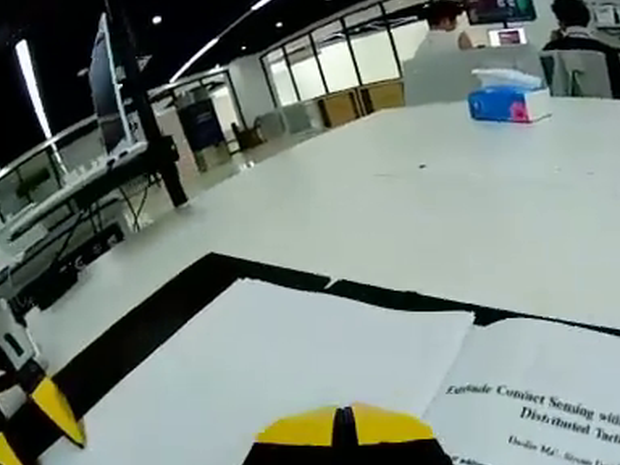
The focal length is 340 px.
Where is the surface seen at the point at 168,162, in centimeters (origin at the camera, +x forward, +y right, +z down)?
(67.3, -30.2, -15.3)

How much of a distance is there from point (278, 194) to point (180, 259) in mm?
169

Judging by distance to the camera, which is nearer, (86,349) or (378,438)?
(378,438)

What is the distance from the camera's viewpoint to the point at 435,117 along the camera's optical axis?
2.291ft

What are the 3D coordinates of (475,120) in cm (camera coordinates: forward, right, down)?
(57.0, 30.8, -22.1)

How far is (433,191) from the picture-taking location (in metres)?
0.31

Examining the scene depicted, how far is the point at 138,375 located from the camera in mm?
201

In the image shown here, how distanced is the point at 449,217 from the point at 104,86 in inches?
24.23

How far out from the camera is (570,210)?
20.0 cm

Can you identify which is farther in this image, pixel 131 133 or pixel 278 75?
pixel 278 75

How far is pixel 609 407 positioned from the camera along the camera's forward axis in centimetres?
7.2

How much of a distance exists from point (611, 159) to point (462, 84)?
791mm

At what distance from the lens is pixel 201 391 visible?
0.548 ft

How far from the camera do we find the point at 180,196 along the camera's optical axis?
71.3 cm

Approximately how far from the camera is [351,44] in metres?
5.17

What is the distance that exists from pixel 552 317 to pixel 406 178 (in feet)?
0.86

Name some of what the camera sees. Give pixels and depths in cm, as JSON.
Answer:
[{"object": "blue tissue box", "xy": [504, 100], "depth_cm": 48.5}]

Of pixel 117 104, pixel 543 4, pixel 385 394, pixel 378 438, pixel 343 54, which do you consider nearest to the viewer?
pixel 378 438
